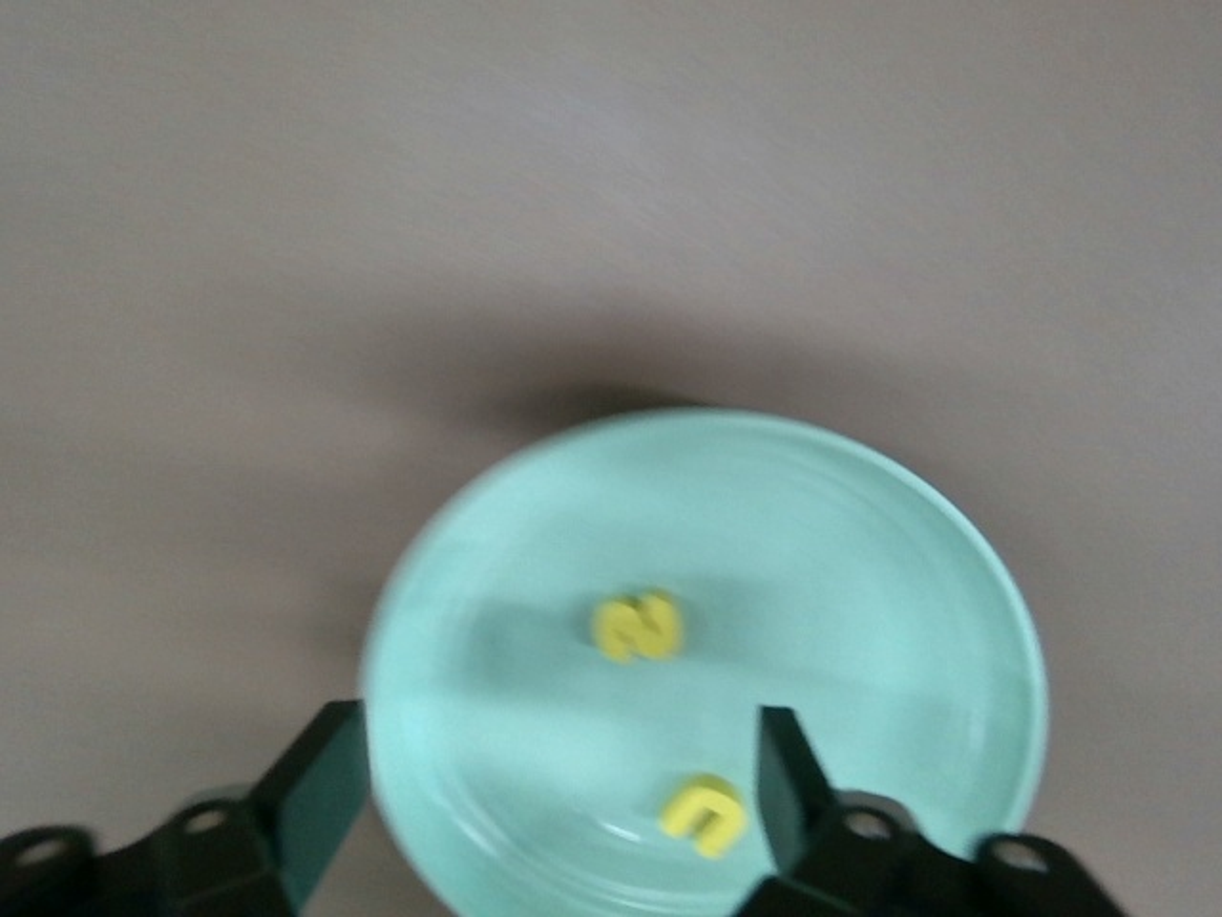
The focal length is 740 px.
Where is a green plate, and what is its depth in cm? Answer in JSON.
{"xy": [842, 597], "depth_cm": 22.3}
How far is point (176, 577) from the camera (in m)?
0.236
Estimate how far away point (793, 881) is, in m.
0.091
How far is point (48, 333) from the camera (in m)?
0.218
